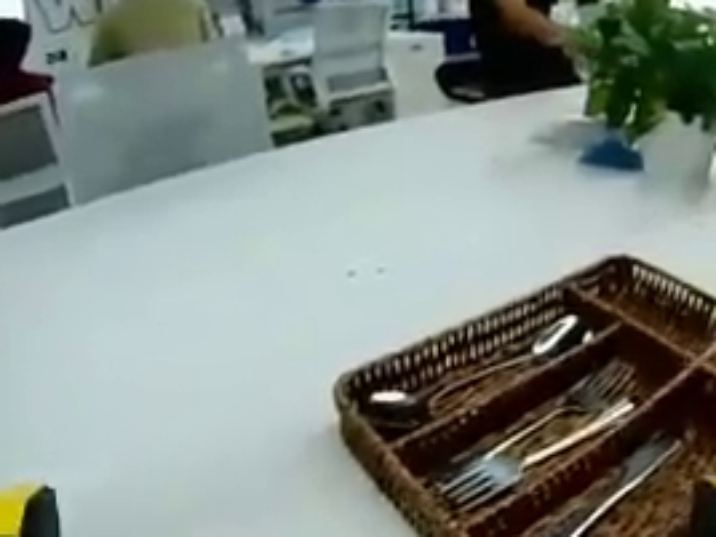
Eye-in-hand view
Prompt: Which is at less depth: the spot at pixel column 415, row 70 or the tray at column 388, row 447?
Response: The tray at column 388, row 447

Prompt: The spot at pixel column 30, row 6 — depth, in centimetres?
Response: 390.0cm

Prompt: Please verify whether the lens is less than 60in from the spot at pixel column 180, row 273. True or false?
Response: True

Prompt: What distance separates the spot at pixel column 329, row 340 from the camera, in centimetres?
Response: 56.2cm

